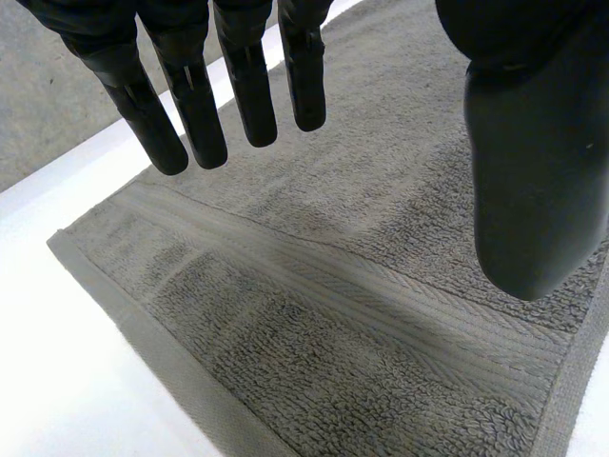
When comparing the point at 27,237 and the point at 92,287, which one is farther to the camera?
the point at 27,237

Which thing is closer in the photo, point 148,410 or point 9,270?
point 148,410

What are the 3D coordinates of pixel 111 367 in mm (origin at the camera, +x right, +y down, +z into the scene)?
(-102, 72, 195)

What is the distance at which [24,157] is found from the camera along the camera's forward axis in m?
0.610

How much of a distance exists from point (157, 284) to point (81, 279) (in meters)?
0.081

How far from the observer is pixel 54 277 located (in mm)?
288

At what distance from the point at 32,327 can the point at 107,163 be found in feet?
0.965

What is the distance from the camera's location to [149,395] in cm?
17.4

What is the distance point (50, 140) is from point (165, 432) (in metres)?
0.640

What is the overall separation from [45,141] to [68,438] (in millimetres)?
605

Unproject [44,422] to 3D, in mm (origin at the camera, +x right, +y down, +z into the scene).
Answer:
(-130, 95, 185)

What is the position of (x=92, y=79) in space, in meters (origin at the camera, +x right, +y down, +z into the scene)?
(-0.360, -0.258, 0.627)

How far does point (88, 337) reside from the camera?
219 mm

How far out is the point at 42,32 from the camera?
1.871ft

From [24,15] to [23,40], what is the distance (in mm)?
34

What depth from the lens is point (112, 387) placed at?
0.608 ft

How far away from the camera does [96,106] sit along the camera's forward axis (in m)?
0.644

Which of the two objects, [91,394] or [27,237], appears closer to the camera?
[91,394]

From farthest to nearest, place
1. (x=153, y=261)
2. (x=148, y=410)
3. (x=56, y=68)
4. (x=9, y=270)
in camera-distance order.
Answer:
1. (x=56, y=68)
2. (x=9, y=270)
3. (x=153, y=261)
4. (x=148, y=410)

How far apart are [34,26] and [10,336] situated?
53.9 cm

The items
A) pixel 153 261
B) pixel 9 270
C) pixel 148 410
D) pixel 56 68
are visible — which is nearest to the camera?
pixel 148 410

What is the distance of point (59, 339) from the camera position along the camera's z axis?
0.227 metres

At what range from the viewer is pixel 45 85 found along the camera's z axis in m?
0.593
